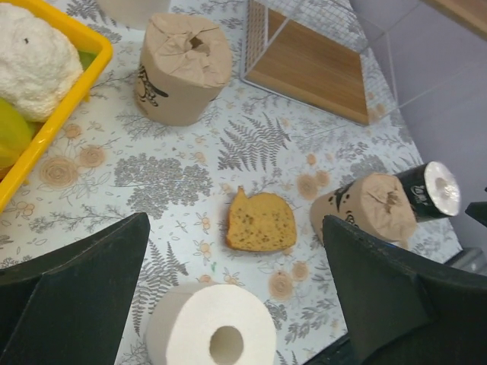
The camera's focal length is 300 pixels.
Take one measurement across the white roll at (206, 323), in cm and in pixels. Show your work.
Actual size ≈ 12.7 cm
Edges: (148, 323), (273, 323)
Size in the image = 273 − 148 = 125 px
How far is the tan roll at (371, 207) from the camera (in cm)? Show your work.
Actual size ≈ 14.4 cm
Edges: (311, 207), (410, 207)
Size in the image = 410 − 311 = 99 px
Depth = focal length × actual size / size in the image = 300 × 14.4 / 99 = 43.6 cm
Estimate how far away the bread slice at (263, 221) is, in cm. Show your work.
Actual size ≈ 8.3 cm
Edges: (260, 251), (266, 193)
Size in the image = √((266 − 260)² + (251 − 193)²) = 58 px
Depth = focal length × actual size / size in the image = 300 × 8.3 / 58 = 42.9 cm
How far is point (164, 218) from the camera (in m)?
0.385
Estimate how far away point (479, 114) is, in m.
0.623
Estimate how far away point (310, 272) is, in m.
0.461
